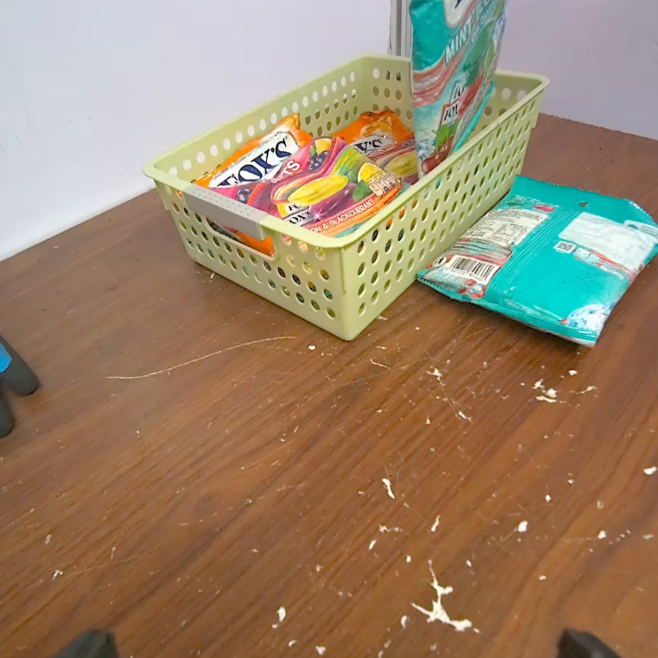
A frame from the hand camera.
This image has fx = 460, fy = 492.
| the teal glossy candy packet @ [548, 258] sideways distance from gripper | 16 centimeters to the right. |
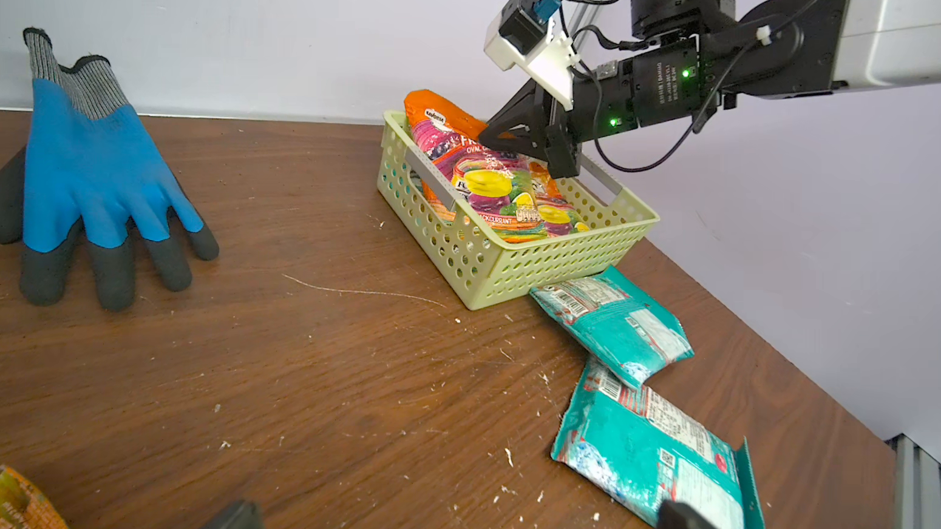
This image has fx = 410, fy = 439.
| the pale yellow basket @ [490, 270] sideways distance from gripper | 3 centimeters to the right. |
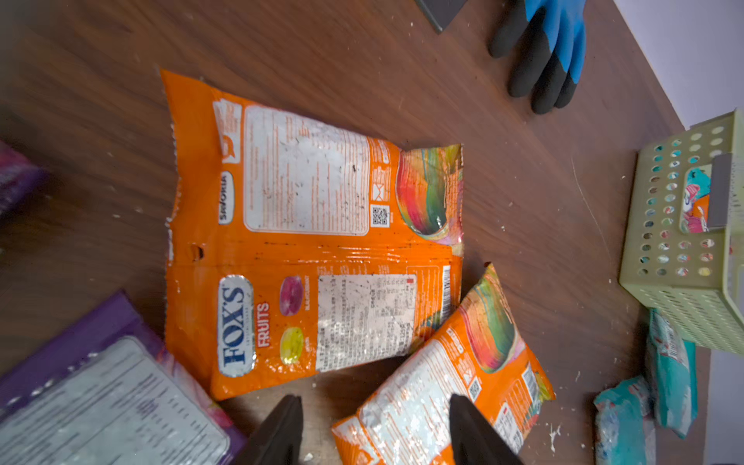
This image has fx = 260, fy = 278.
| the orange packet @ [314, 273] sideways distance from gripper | 3 centimeters to the left. |
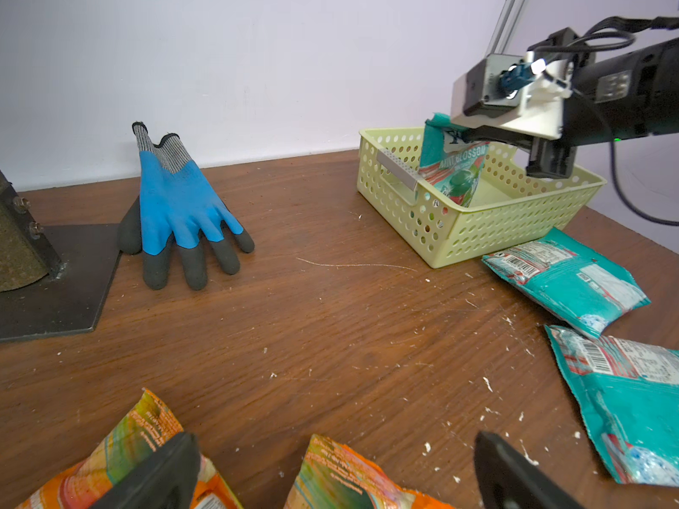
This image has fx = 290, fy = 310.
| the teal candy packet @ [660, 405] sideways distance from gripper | 27 centimeters to the right. |
